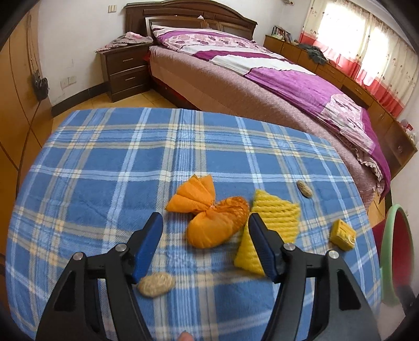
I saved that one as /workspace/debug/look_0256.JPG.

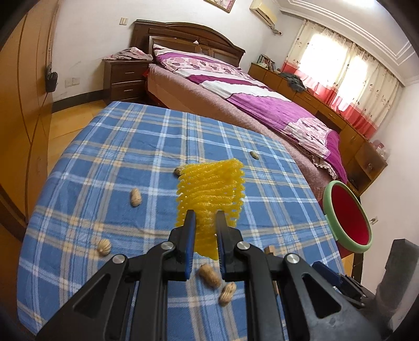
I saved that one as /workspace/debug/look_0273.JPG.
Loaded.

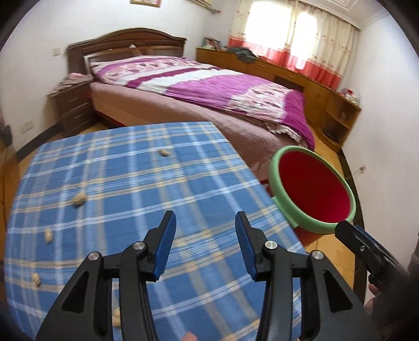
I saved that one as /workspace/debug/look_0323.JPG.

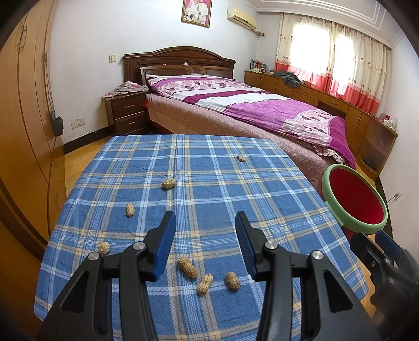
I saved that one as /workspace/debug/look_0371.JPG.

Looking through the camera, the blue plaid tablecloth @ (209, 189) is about 31.4 centimetres away.
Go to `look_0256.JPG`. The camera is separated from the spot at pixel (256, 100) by 65.2 centimetres.
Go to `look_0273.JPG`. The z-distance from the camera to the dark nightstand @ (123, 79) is 121.6 centimetres.
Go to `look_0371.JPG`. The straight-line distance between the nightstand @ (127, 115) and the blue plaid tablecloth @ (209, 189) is 157.9 centimetres.
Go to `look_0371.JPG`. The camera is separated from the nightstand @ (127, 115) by 147.8 centimetres.
